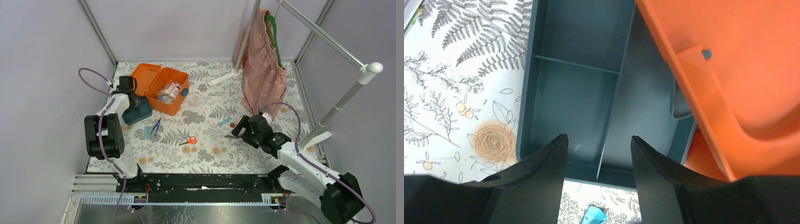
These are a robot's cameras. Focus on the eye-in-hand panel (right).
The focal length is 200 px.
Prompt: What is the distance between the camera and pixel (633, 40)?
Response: 18.7cm.

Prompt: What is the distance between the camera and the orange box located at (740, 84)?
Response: 10.8cm.

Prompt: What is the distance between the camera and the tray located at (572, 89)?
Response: 19.5cm.

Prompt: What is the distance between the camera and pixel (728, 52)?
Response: 10.6cm.

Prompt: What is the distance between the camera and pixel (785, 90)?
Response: 10.8cm.

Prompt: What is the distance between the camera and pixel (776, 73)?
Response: 10.7cm.

